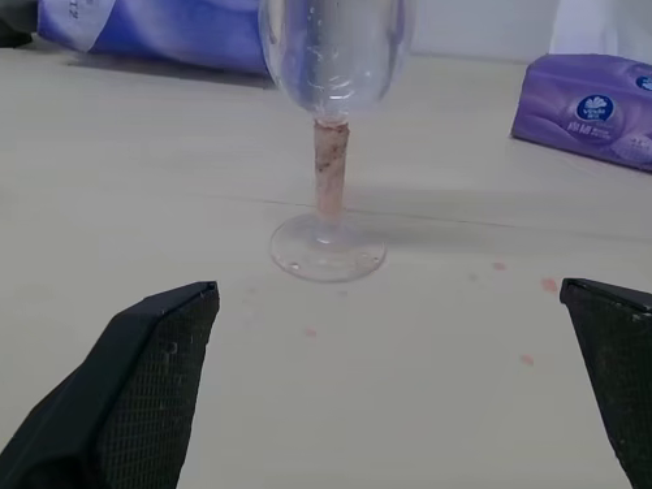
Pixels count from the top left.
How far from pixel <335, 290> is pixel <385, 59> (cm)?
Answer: 11.8 cm
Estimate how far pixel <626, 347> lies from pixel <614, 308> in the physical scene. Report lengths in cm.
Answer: 0.7 cm
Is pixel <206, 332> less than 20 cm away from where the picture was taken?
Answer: yes
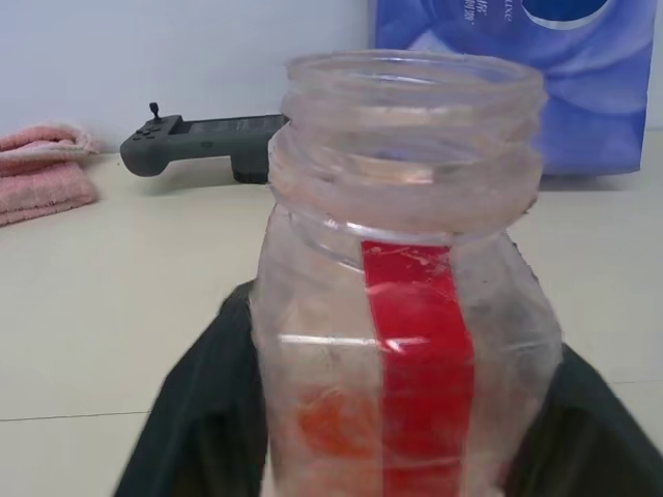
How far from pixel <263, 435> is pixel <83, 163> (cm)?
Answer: 51.7 cm
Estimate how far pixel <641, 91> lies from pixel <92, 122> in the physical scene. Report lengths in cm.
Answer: 55.2 cm
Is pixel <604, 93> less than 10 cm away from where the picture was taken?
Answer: no
